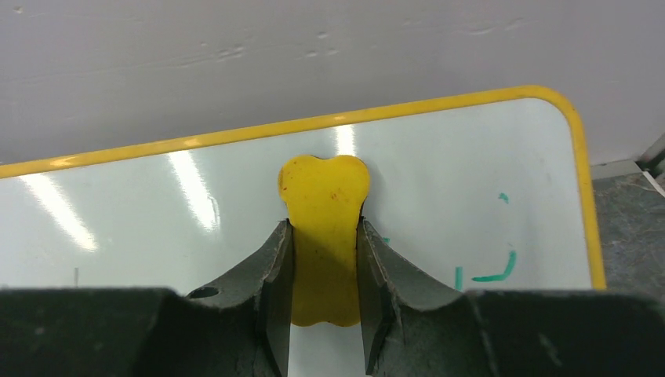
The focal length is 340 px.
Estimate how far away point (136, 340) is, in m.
0.032
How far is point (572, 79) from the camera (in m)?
0.272
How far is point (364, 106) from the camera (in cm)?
26.5
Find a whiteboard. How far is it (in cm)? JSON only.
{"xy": [150, 220], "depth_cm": 14.4}
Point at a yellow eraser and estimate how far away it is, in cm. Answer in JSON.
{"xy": [324, 184], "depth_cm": 13.8}
